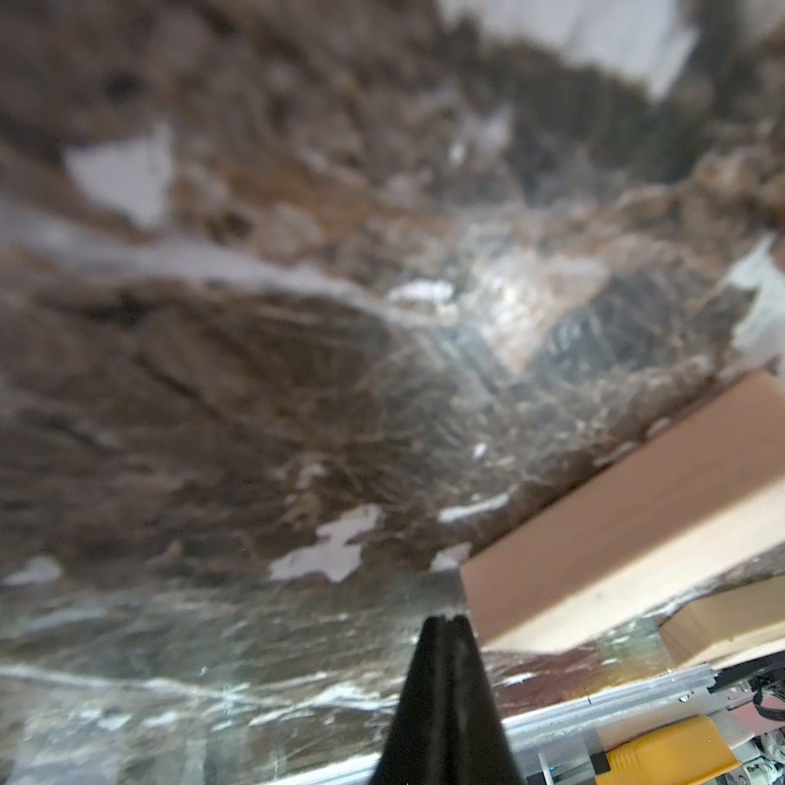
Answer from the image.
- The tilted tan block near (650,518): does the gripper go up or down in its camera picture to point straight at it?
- up
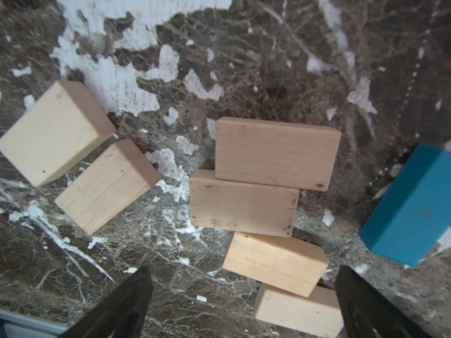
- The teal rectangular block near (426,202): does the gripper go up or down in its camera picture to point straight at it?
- up
